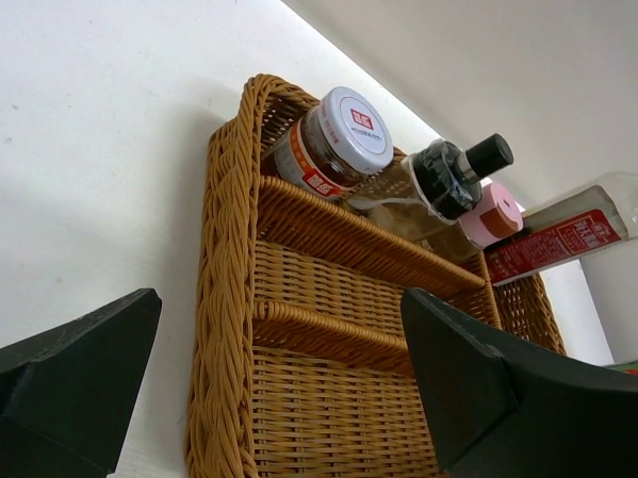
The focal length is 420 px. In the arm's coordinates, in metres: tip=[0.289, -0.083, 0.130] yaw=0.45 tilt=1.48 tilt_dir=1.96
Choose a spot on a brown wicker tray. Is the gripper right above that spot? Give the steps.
Brown wicker tray: at (305, 408)
Going straight down, the gripper lands at: (152, 373)
Offset right in the picture ≈ 0.102 m
Offset up in the picture ≈ -0.006 m
Picture right, in the arm's axes = (cos(yaw), sin(yaw)) = (cos(0.45), sin(0.45)) = (0.900, 0.435)
Picture up, in the arm's axes = (-sin(yaw), cos(yaw)) = (-0.435, 0.900)
Move = offset right × picture right + offset up × picture up = 0.102 × (0.900, 0.435) + (-0.006) × (-0.435, 0.900) = (0.094, 0.039) m
Goal = tip + move = (0.289, -0.083) + (0.094, 0.039) = (0.383, -0.044) m
Length of the move = √(0.094² + 0.039²) = 0.102 m
Lined up (within 0.02 m)? 0.102 ≥ 0.02, so no
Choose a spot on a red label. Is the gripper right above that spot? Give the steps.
Red label: at (587, 232)
Going straight down, the gripper lands at: (152, 373)
Offset right in the picture ≈ 0.317 m
Offset up in the picture ≈ 0.150 m
Picture right, in the arm's axes = (cos(yaw), sin(yaw)) = (cos(0.45), sin(0.45)) = (0.900, 0.435)
Picture up, in the arm's axes = (-sin(yaw), cos(yaw)) = (-0.435, 0.900)
Move = offset right × picture right + offset up × picture up = 0.317 × (0.900, 0.435) + 0.150 × (-0.435, 0.900) = (0.220, 0.273) m
Goal = tip + move = (0.289, -0.083) + (0.220, 0.273) = (0.509, 0.190) m
Length of the move = √(0.220² + 0.273²) = 0.351 m
Lined up (within 0.02 m)? 0.351 ≥ 0.02, so no
